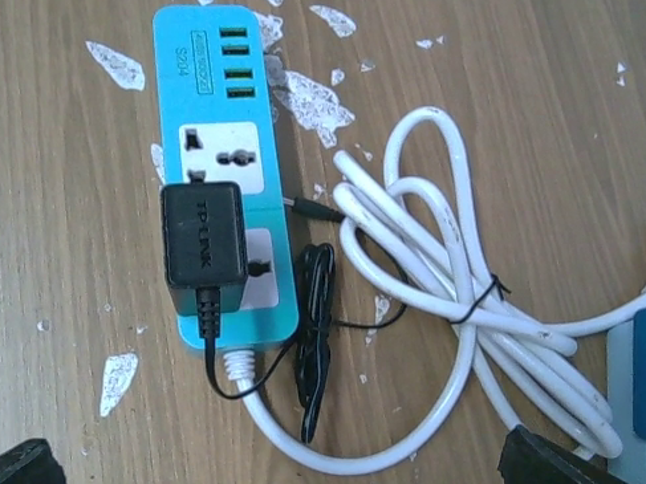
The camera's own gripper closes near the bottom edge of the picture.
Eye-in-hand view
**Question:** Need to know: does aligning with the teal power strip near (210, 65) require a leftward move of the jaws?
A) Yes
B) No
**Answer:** A)

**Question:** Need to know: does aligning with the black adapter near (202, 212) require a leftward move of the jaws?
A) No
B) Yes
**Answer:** B)

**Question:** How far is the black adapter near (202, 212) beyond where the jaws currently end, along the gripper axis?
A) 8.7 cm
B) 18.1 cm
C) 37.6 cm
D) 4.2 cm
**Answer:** A)

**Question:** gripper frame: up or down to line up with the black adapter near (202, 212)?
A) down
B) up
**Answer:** B)

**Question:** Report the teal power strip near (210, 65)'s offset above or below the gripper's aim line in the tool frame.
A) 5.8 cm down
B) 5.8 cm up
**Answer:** B)

